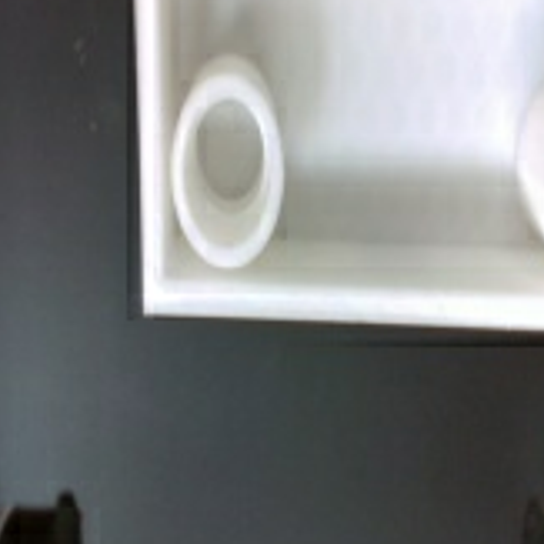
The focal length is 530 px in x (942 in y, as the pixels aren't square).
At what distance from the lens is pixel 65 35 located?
16.8cm

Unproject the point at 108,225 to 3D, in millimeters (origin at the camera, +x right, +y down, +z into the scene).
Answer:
(-56, -9, 181)

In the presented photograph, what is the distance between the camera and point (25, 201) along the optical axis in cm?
17.8

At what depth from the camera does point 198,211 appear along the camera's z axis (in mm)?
157

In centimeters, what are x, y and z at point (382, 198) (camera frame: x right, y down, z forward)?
(3.8, -1.4, 18.0)

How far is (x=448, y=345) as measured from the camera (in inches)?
7.70

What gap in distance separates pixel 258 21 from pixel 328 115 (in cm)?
2.9

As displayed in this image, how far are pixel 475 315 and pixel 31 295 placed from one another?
0.483 feet

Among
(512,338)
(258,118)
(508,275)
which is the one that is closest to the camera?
(258,118)

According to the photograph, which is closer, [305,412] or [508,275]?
[508,275]

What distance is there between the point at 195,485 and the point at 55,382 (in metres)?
0.056

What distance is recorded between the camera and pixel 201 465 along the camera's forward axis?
0.656ft

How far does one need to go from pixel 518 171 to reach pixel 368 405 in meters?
0.069

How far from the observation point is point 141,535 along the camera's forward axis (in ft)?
0.671

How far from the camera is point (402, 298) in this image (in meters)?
0.155

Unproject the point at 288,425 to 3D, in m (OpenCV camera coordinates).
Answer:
(0.006, 0.033, 0.199)

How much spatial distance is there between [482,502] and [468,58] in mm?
99

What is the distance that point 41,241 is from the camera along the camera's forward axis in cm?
18.1

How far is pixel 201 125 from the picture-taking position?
0.173 metres

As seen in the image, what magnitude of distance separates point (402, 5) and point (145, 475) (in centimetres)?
13.2

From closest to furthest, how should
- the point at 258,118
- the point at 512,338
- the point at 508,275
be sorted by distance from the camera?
the point at 258,118 → the point at 508,275 → the point at 512,338

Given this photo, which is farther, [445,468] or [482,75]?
[445,468]

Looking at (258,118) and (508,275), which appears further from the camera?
(508,275)
